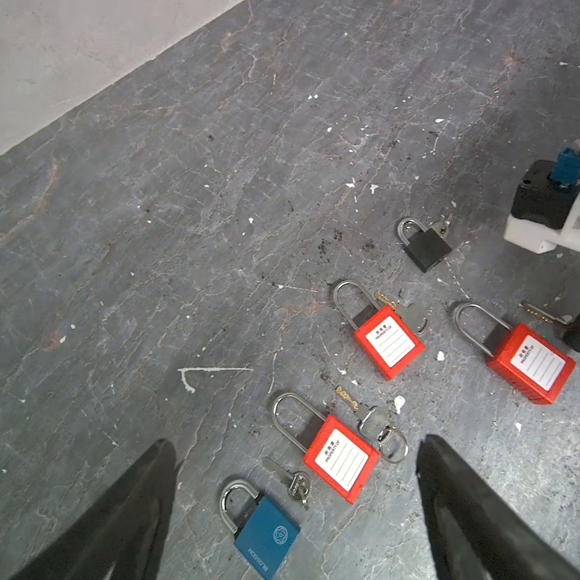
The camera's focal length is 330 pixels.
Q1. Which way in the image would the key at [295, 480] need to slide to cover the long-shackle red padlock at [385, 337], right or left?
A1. right

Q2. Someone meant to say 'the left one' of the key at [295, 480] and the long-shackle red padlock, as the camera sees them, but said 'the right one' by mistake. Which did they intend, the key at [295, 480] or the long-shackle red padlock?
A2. the key

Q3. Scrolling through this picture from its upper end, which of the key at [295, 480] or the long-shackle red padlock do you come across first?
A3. the long-shackle red padlock

